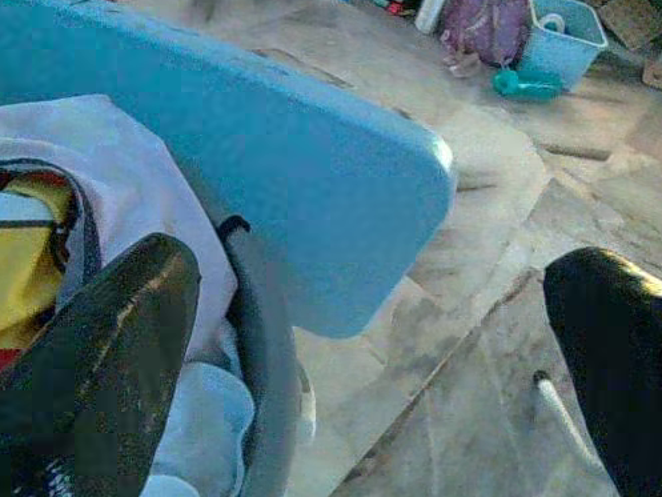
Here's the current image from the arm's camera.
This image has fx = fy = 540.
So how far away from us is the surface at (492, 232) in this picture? Roughly 46.8 inches
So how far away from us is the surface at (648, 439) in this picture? Roughly 2.8 inches
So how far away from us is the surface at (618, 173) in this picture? Roughly 56.3 inches
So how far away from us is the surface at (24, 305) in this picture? Roughly 7.7 inches
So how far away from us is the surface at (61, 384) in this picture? Roughly 2.4 inches
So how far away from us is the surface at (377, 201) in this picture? Roughly 12.8 inches
